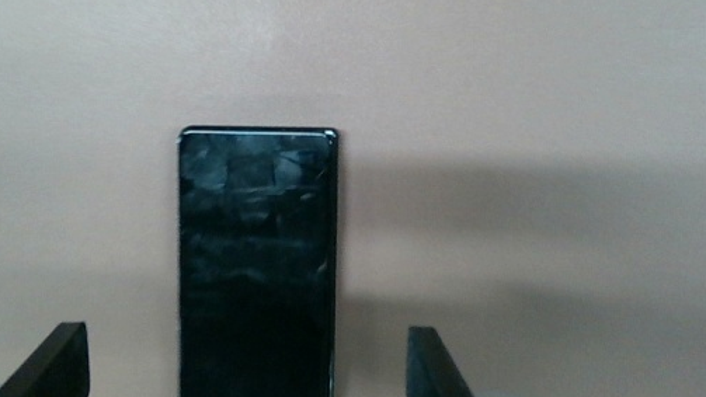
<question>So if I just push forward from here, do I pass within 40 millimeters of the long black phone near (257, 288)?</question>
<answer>yes</answer>
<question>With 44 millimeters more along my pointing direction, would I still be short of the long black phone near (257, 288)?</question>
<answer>yes</answer>
